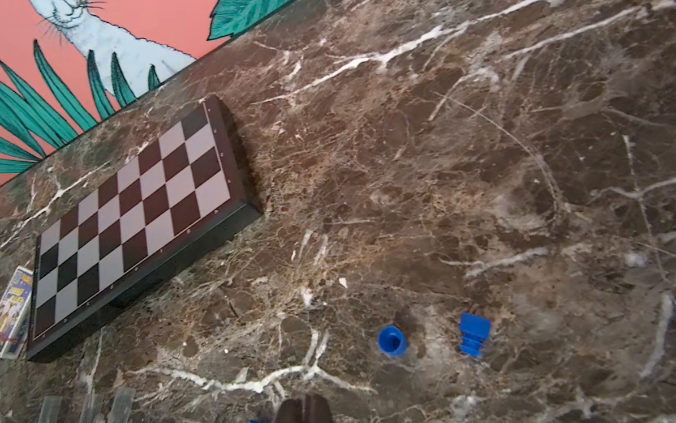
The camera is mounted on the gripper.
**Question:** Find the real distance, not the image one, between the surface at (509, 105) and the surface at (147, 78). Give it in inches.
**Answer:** 18.9 inches

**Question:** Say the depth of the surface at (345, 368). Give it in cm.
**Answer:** 26.4 centimetres

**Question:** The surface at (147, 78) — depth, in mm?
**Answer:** 525 millimetres

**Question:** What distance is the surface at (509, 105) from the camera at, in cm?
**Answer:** 28.8 centimetres

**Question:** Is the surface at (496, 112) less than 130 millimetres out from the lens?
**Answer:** no

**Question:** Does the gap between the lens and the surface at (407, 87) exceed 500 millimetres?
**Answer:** no

